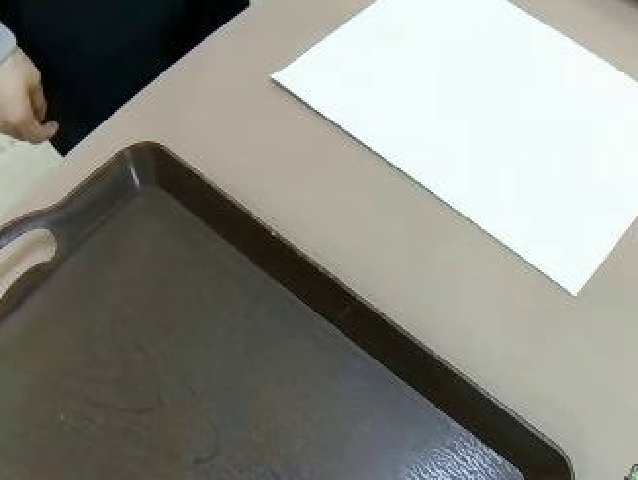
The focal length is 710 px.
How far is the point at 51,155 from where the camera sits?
170.4cm

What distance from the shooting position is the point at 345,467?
0.409 m

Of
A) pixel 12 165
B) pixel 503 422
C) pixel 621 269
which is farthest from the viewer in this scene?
pixel 12 165

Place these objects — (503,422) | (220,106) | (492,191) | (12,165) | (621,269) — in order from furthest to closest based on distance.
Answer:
(12,165), (220,106), (492,191), (621,269), (503,422)

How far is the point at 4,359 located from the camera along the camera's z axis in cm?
45.6

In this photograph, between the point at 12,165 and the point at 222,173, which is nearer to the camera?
the point at 222,173

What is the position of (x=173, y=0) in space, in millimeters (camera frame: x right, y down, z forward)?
(-169, -270, 763)

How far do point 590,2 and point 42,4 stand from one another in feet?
1.790

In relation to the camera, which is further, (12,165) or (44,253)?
(12,165)

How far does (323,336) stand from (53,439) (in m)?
0.191

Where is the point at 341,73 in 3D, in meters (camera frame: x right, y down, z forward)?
(0.017, -0.137, 0.570)

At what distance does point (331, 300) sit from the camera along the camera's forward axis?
45.0cm

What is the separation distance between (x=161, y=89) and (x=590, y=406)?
41.2cm

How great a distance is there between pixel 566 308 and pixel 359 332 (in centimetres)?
14.3

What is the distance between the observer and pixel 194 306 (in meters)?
0.468

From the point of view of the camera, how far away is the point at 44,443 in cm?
42.5

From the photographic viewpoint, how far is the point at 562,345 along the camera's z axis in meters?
0.443

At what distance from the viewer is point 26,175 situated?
1679mm

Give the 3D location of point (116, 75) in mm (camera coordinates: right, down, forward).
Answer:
(-239, -192, 791)

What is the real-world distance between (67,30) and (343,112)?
0.355m

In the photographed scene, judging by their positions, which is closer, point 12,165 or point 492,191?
point 492,191

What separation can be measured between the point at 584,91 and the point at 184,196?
1.093ft

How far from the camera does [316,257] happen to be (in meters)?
0.486
